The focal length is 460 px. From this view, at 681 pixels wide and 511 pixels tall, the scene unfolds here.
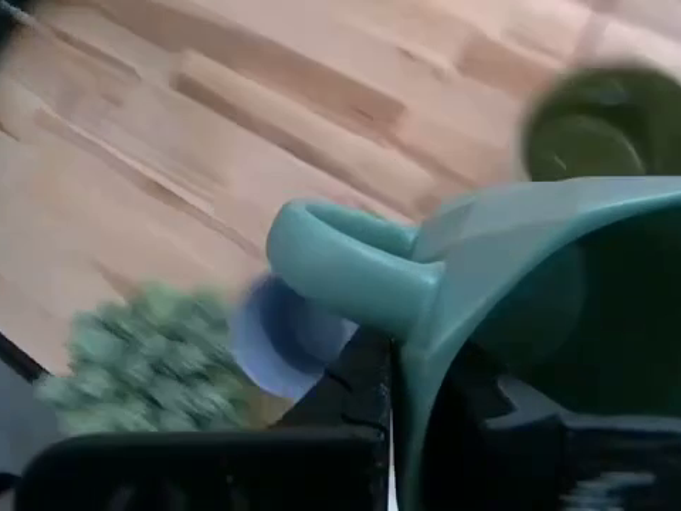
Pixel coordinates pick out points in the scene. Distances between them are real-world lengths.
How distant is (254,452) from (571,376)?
126 millimetres

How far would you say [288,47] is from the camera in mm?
441

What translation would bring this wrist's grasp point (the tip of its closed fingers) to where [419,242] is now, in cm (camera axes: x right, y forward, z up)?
(0.6, 1.1, 2.2)

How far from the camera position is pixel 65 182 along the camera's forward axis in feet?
1.638

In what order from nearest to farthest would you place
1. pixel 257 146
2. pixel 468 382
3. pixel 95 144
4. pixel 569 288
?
1. pixel 468 382
2. pixel 569 288
3. pixel 257 146
4. pixel 95 144

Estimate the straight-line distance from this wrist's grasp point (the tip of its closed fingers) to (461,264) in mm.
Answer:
27

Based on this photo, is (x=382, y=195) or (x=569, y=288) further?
(x=382, y=195)

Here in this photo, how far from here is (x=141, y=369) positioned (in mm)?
304

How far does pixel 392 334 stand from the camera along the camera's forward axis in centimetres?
9.0

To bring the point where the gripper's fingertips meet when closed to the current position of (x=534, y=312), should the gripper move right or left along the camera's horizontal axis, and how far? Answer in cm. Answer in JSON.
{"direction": "right", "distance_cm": 4.2}

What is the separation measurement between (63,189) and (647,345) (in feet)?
1.785

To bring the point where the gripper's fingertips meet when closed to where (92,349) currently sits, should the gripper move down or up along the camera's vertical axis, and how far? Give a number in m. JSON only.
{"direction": "down", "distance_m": 0.044}

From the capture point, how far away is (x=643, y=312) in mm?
121

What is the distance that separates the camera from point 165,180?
46.7 cm

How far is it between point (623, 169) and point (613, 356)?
239 mm

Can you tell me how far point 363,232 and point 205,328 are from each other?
9.33 inches

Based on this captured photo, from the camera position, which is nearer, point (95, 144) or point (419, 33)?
point (419, 33)

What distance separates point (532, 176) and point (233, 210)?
0.879 feet

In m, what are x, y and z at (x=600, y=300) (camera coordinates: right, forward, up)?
(0.076, 0.130, -0.013)

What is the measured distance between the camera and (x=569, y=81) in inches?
9.60

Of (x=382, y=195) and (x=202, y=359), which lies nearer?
(x=202, y=359)

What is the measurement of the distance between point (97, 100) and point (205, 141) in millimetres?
142

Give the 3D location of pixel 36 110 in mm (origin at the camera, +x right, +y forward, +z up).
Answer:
(-336, 518, 161)

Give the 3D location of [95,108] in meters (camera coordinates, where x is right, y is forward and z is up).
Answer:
(-0.260, 0.496, 0.156)

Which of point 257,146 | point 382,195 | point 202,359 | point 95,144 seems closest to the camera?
point 202,359

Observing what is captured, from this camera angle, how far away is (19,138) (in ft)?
1.709

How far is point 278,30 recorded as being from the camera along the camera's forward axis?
0.445 meters
